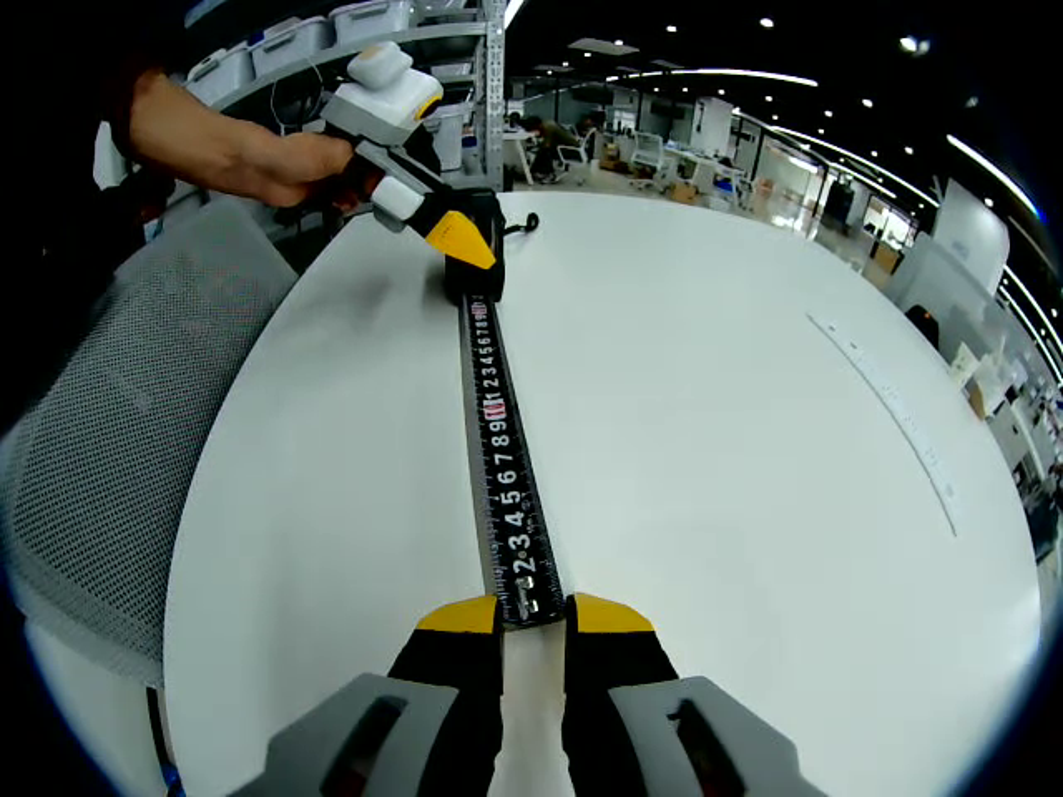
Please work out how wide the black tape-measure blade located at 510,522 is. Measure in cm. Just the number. 2.7
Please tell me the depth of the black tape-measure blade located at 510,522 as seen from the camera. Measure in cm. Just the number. 13.4
